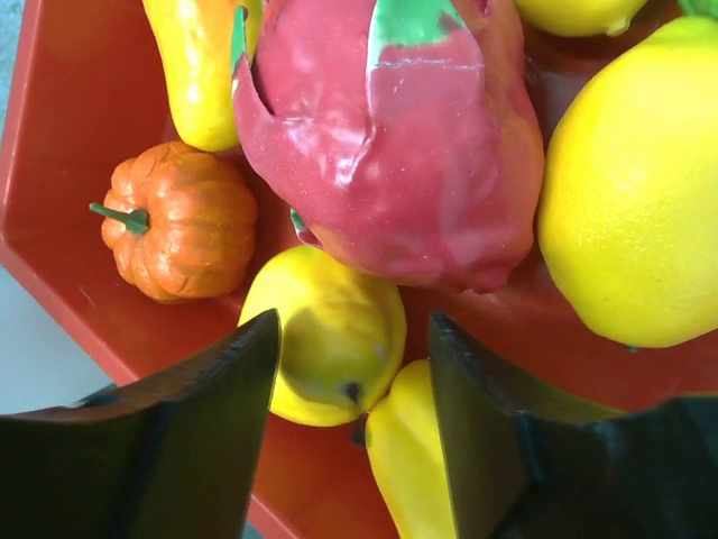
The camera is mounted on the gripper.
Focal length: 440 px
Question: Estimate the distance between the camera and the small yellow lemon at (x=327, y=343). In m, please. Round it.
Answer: The image puts the small yellow lemon at (x=327, y=343) at a depth of 0.15 meters.

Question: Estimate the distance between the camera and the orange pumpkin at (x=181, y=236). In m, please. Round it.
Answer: The image puts the orange pumpkin at (x=181, y=236) at a depth of 0.20 meters.

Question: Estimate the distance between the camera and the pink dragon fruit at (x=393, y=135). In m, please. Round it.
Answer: The image puts the pink dragon fruit at (x=393, y=135) at a depth of 0.11 meters.

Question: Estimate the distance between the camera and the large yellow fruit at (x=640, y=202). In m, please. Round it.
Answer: The image puts the large yellow fruit at (x=640, y=202) at a depth of 0.11 meters.

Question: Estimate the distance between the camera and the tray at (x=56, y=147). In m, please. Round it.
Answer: The image puts the tray at (x=56, y=147) at a depth of 0.22 meters.

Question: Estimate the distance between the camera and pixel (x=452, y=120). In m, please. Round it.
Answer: The image puts pixel (x=452, y=120) at a depth of 0.11 meters.

